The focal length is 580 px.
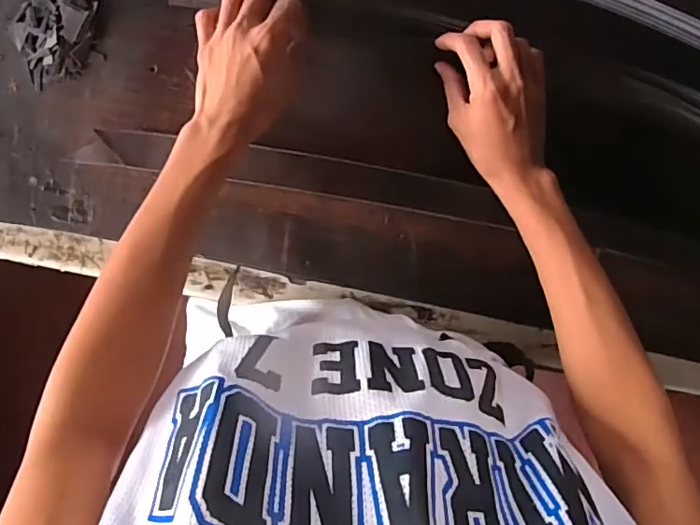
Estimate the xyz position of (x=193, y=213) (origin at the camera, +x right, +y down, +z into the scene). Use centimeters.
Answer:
(-10.8, -3.5, 38.8)

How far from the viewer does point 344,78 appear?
474 mm

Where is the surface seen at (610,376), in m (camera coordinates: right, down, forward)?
(0.192, 0.080, 0.384)

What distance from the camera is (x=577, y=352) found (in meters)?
0.405

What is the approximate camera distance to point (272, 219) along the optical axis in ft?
1.664

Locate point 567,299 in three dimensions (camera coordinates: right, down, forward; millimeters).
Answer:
(166, 26, 415)

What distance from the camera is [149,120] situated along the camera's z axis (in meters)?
0.480

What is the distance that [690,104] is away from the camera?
0.499 metres

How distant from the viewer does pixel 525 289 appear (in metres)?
0.546

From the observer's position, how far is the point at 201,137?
15.82 inches

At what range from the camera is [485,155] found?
1.468 ft

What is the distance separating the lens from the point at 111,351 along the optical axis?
33.4cm
